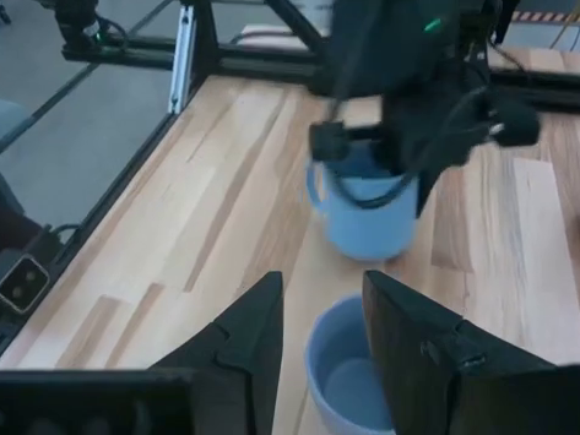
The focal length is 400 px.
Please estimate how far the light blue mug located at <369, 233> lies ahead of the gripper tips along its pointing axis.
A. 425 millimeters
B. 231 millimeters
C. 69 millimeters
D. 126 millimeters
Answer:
B
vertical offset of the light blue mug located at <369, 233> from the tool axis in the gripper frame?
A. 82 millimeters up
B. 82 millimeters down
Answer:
B
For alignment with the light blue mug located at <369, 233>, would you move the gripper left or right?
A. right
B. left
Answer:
A
